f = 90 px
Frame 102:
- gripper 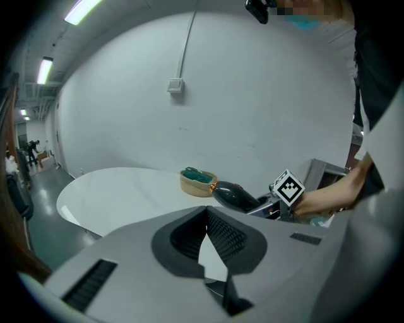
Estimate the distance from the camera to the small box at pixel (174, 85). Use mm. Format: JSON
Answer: {"value_mm": 471}
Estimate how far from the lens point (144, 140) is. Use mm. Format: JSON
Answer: {"value_mm": 637}
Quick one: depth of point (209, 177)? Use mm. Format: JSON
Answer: {"value_mm": 491}
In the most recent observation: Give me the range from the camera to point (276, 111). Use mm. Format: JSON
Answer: {"value_mm": 485}
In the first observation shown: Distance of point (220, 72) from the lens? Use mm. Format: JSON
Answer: {"value_mm": 458}
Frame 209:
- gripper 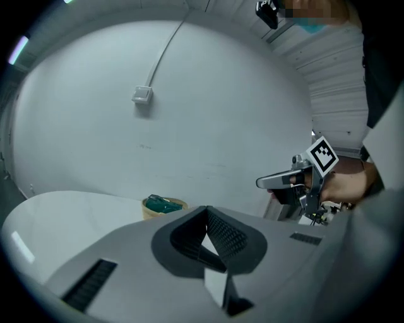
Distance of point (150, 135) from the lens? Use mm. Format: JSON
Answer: {"value_mm": 458}
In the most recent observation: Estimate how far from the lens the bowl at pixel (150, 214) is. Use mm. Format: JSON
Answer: {"value_mm": 332}
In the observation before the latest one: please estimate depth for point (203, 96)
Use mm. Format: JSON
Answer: {"value_mm": 516}
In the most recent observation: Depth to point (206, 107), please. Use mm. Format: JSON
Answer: {"value_mm": 512}
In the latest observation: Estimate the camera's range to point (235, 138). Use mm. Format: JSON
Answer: {"value_mm": 586}
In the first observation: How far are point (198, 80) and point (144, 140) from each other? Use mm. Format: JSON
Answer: {"value_mm": 554}
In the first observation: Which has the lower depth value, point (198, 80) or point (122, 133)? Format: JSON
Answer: {"value": "point (198, 80)"}
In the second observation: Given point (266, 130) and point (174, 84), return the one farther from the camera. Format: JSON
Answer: {"value": "point (266, 130)"}
